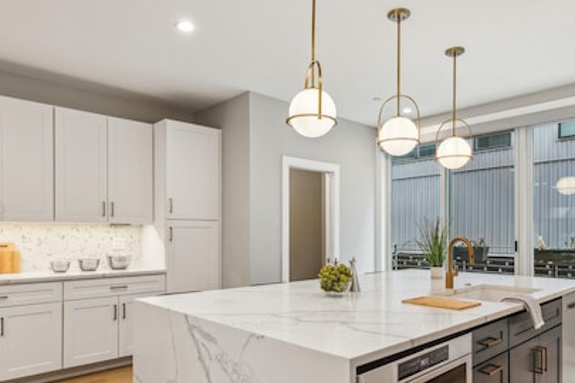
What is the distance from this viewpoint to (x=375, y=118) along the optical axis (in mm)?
5643

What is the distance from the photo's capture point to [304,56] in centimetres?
372

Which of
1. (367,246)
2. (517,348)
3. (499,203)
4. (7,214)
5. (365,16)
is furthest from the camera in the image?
(367,246)

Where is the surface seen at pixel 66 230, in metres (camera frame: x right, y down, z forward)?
(-2.17, 0.40, 4.43)

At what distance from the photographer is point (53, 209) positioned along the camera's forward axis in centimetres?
405

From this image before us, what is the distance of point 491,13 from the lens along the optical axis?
2.97 metres

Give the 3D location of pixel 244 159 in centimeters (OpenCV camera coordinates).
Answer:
(-43, -31, 457)

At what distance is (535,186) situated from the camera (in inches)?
175

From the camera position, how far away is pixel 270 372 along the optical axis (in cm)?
146

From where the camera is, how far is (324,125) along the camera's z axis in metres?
2.28

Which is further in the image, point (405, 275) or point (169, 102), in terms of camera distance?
point (169, 102)

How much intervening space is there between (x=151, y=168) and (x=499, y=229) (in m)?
3.81

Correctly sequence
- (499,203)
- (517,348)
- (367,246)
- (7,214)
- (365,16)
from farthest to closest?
(367,246) → (499,203) → (7,214) → (365,16) → (517,348)

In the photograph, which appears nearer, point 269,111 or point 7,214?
point 7,214

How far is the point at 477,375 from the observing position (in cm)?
177

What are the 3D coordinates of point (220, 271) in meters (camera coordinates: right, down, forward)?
(-0.73, 0.89, 4.79)

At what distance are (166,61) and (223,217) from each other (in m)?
1.70

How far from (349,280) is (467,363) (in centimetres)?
79

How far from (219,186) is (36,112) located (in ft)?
5.84

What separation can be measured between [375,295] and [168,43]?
2.50 metres

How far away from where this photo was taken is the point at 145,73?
13.7 ft

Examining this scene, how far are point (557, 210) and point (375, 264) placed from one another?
7.73 feet

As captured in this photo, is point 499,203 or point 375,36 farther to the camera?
point 499,203
